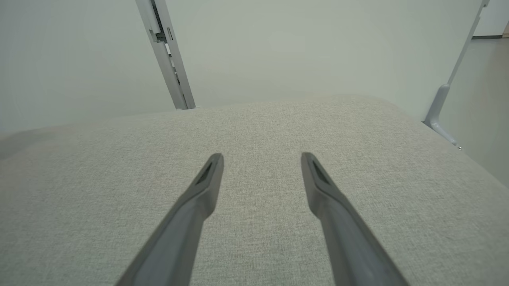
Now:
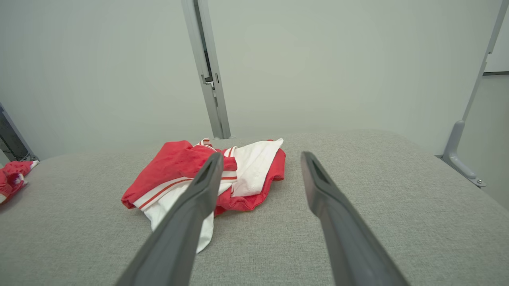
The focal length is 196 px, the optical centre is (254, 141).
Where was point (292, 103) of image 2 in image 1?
[265, 65]
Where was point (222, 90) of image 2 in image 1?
[178, 48]
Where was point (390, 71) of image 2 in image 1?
[376, 25]
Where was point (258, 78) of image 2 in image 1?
[222, 34]
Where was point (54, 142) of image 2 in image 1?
out of view
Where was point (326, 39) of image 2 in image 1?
out of view
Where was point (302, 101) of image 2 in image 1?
[276, 63]
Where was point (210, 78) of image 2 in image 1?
[162, 34]
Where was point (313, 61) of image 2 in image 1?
[288, 12]
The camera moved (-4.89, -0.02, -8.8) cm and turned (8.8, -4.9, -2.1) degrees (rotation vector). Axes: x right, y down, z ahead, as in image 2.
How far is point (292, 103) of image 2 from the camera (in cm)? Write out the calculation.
Match in image 1: (265, 65)
Lens distortion: small
With the camera's turn undone = (265, 65) rotated by (-8.8, 4.9, 2.1) degrees = (283, 98)
Parallax in x = 283 - 292 = -9 px, too small to triangulate
Estimated depth ≈ 76.5 cm
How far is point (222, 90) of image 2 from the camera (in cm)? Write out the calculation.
Match in image 1: (178, 48)
Lens distortion: small
With the camera's turn undone = (178, 48) rotated by (-8.8, 4.9, 2.1) degrees = (203, 82)
Parallax in x = 203 - 222 = -19 px
Pixels from centre = 203 - 254 = -51 px
Depth = (focal length * move right - pixels from centre * move ahead) / parallax = (196 * (-4.89) - (-51) * (-8.8)) / (-19) = (-958.44 - 448.8) / (-19) = -1407.24 / (-19) = 74.1 cm
